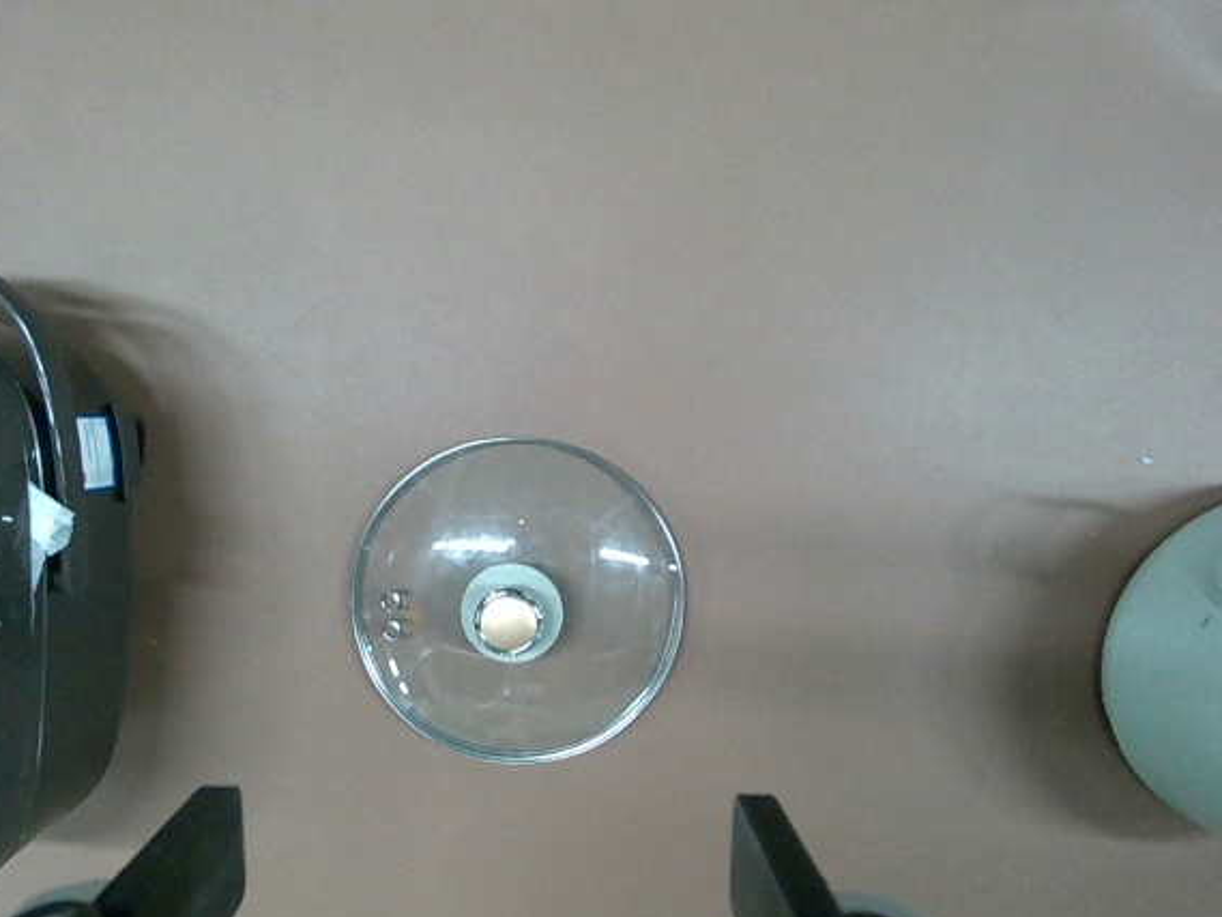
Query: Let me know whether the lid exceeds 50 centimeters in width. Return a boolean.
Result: False
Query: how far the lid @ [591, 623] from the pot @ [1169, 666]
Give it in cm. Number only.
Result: 36.7
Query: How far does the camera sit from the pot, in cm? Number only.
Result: 51.4
